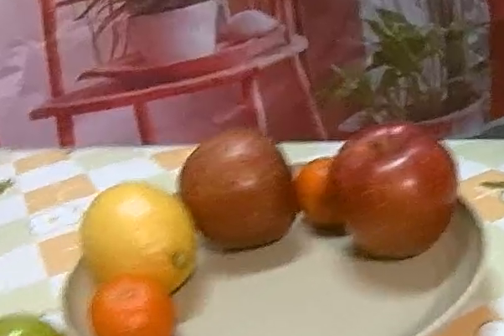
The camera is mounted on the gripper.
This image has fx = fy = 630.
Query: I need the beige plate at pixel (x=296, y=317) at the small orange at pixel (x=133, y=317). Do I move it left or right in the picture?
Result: left
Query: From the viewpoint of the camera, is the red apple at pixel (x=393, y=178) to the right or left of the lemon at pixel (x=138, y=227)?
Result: right
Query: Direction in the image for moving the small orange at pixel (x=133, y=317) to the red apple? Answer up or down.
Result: up
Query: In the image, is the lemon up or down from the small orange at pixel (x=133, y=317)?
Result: up
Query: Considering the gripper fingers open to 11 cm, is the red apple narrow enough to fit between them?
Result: yes
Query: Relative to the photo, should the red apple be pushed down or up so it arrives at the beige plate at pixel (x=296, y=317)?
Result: down
